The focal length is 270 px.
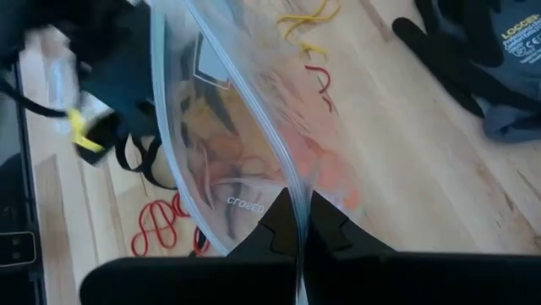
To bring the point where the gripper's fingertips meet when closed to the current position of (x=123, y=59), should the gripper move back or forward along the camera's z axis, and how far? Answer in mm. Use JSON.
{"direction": "forward", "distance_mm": 71}

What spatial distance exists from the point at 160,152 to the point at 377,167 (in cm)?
26.5

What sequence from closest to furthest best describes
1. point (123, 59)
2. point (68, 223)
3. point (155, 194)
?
1. point (123, 59)
2. point (155, 194)
3. point (68, 223)

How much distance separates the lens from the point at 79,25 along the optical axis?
0.636ft

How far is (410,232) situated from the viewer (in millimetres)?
257

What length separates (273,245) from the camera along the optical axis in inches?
2.42

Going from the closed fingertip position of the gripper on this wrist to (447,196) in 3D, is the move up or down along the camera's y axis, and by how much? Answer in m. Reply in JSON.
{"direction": "down", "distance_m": 0.023}

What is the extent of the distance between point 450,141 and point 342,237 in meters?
0.257

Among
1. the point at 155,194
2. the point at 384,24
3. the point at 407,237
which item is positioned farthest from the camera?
the point at 155,194

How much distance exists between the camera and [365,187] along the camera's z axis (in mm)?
277

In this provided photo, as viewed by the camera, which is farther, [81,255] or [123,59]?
[81,255]

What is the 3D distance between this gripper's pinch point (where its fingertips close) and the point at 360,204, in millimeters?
188

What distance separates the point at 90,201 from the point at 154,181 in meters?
0.109

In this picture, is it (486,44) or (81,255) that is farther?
(81,255)

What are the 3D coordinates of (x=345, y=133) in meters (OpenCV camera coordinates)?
(0.082, -0.020, 0.295)

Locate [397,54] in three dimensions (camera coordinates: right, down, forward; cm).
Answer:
(14.1, -10.6, 29.7)

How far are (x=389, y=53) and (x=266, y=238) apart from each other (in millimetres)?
299

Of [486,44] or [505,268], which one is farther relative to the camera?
[486,44]

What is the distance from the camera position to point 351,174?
0.284 m

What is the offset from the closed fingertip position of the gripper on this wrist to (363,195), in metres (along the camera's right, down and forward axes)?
(0.086, 0.025, 0.167)

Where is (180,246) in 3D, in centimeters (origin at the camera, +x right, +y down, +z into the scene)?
(-10.4, 11.0, 32.2)

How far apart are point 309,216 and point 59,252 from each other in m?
0.436

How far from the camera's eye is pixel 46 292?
365mm

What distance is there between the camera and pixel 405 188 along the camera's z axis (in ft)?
0.874

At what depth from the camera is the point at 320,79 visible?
1.039 feet

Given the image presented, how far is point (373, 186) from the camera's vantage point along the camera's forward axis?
0.275 metres

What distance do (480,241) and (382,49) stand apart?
21.1 cm
